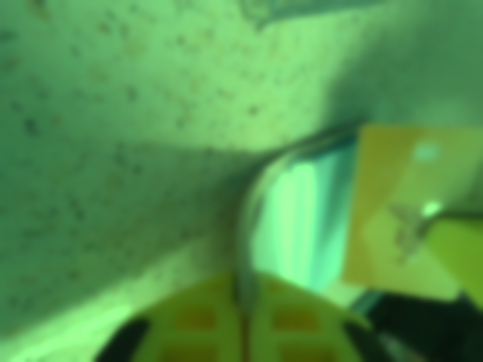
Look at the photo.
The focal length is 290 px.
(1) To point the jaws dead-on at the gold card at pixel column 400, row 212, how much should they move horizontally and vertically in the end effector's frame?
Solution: Right: 6.9 centimeters, then up: 0.0 centimeters.
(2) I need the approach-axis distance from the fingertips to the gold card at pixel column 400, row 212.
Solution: 4.4 centimeters.
